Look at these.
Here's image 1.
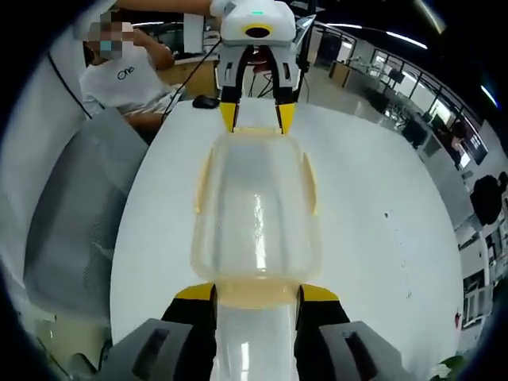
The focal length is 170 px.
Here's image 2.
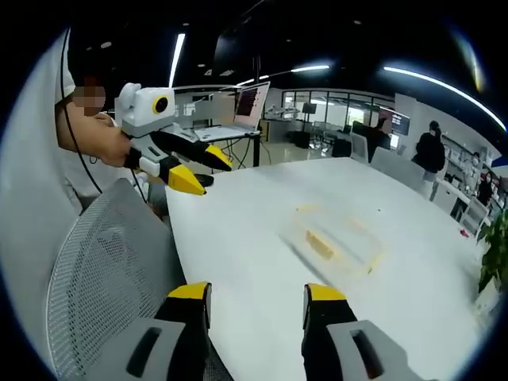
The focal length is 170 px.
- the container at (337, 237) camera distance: 34.9 cm.
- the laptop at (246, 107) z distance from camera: 76.7 cm.
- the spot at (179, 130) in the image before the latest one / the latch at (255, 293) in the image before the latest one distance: 45.4 cm.
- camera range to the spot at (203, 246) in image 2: 31.8 cm.
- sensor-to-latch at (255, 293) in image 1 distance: 10.8 cm.
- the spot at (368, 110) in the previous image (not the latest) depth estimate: 273.3 cm.
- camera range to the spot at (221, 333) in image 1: 18.2 cm.
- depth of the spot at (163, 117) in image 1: 54.6 cm.
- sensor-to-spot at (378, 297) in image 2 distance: 20.5 cm.
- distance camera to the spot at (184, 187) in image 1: 30.3 cm.
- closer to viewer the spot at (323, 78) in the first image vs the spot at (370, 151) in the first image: The spot at (370, 151) in the first image.
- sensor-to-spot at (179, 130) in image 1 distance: 40.0 cm.
